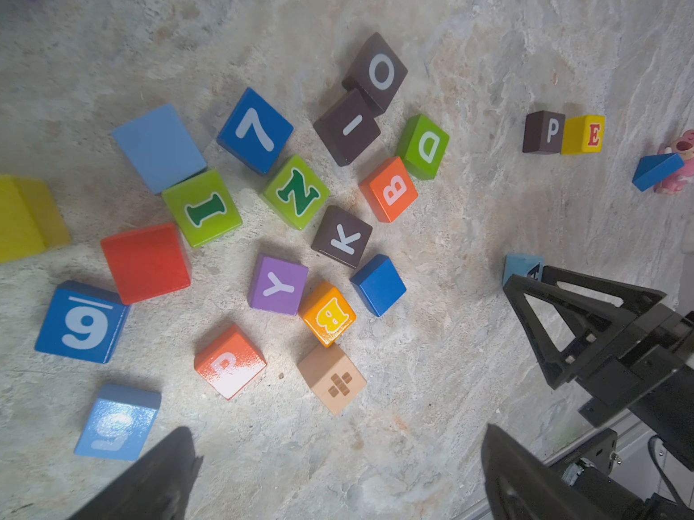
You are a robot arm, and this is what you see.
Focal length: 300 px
[request] Left or right: where is the yellow block at x=583, y=128 relative to the jaws?
[reply] right
[request] Measured only along the gripper's pointing direction, how far away from the fingertips is the yellow block at x=583, y=128? In m, please.
[reply] 0.221m
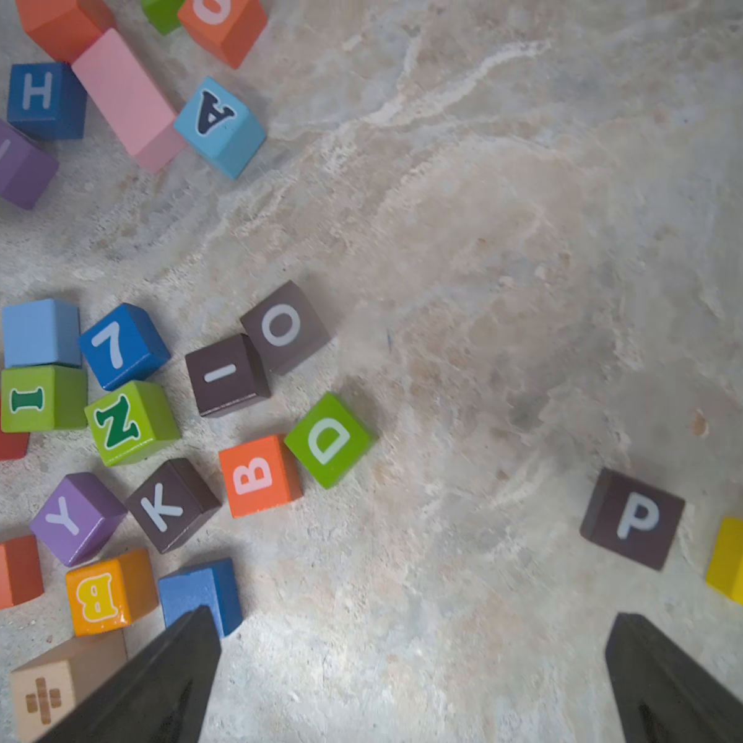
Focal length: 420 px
[request] Left or right: where is the long pink block relative to the jaws?
[reply] left
[request] Measured only along the gripper's pointing direction, how far away from the fingertips is the long pink block? In m, please.
[reply] 0.190m
